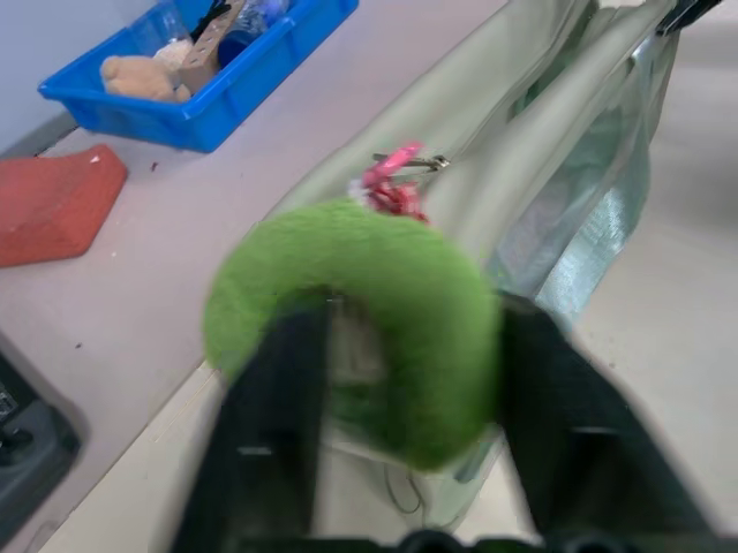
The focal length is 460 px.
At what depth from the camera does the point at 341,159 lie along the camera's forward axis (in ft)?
0.478

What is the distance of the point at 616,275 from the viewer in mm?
281

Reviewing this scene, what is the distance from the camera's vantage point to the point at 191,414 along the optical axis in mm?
283

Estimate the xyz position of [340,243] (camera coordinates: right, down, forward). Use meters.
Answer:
(-0.005, -0.007, 0.091)

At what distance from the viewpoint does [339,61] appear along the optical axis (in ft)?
1.728

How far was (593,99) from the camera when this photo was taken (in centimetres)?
15.5

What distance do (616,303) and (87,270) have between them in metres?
0.409

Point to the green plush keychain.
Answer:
[358, 323]

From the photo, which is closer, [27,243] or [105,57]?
[27,243]

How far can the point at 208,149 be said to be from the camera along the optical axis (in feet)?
1.498

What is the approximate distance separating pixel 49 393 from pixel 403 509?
10.26 inches

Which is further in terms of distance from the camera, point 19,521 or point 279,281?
point 19,521

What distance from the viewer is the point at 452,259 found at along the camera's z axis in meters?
0.084

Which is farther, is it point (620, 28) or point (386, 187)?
point (620, 28)

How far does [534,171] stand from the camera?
5.09 inches

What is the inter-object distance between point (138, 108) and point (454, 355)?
457 mm

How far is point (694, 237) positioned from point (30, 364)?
47.1cm

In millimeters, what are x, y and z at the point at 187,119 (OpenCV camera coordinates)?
(-163, -147, 414)
